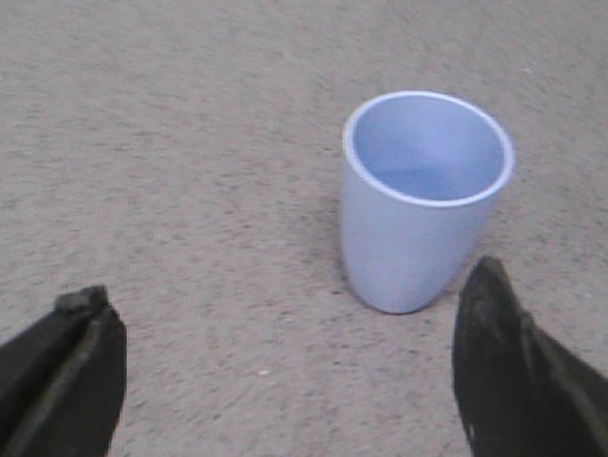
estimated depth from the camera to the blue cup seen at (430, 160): 37 cm
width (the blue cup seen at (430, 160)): 7 cm
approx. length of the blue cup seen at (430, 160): 11 cm
